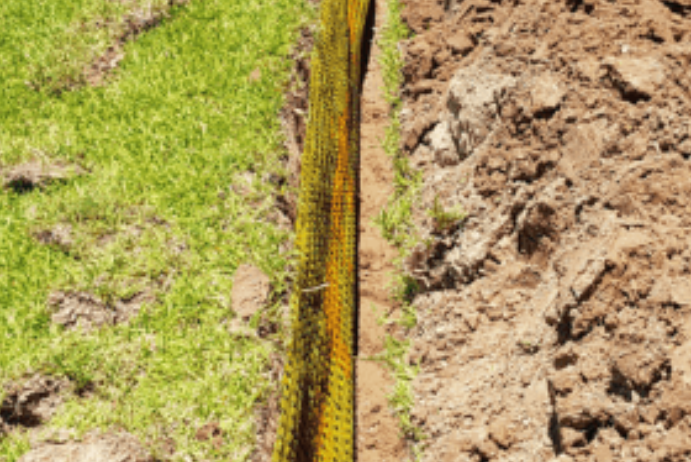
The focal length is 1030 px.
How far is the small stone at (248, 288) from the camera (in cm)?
418.0
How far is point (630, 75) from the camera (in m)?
4.098
